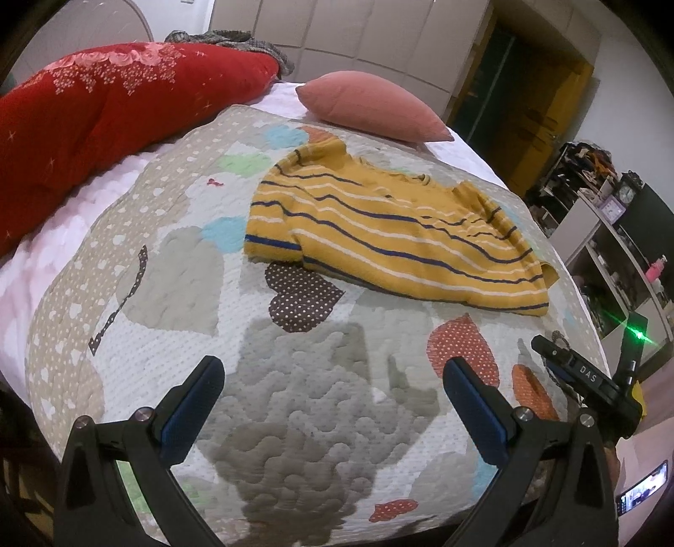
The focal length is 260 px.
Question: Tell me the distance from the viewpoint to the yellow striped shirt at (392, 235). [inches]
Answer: It's roughly 10.2in from the lens.

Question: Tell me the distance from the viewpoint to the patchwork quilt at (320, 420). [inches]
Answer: It's roughly 6.2in from the lens.

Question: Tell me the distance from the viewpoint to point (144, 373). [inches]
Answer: It's roughly 5.5in from the lens.

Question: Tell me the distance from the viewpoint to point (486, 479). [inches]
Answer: It's roughly 5.8in from the lens.

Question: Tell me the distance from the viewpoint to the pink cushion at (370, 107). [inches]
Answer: It's roughly 21.0in from the lens.

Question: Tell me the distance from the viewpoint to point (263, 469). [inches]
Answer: It's roughly 5.1in from the lens.

